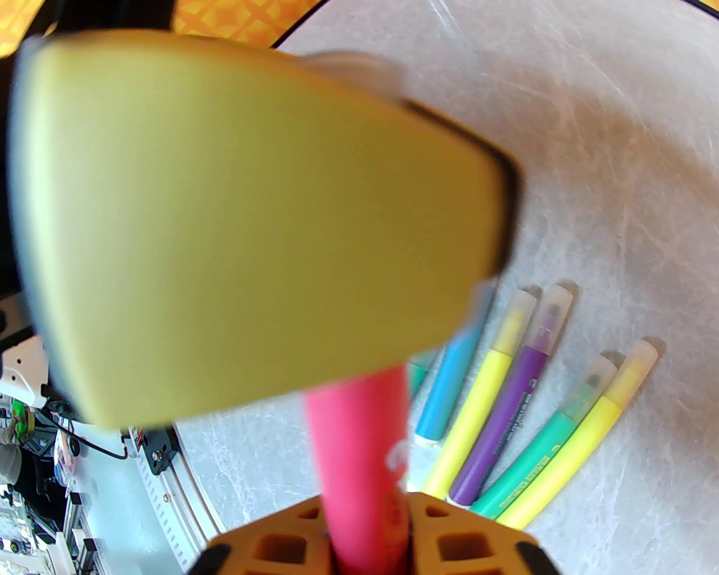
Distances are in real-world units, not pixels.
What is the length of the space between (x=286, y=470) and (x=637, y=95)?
384 mm

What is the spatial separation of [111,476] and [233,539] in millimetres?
545

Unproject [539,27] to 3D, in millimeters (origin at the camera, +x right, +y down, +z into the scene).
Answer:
(159, -253, 232)

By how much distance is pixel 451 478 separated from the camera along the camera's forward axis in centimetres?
18.8

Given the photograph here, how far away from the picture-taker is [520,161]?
220 millimetres

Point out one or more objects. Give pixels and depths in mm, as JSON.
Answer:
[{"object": "pink-red pen", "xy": [360, 444], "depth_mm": 49}]

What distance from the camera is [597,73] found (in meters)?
0.197

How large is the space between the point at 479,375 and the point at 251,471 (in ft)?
0.649

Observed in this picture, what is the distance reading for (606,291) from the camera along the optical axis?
175 mm

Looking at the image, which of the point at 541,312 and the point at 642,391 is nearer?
the point at 642,391

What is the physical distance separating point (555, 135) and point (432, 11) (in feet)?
0.772

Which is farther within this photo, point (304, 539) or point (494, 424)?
point (494, 424)

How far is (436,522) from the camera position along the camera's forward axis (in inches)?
2.80

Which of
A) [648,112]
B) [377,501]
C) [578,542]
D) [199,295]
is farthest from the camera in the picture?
[648,112]

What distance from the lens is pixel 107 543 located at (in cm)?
41.5

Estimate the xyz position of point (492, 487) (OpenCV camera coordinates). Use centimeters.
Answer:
(7.0, 9.6, 17.6)

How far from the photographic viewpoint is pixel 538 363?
182mm

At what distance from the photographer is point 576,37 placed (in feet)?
0.692
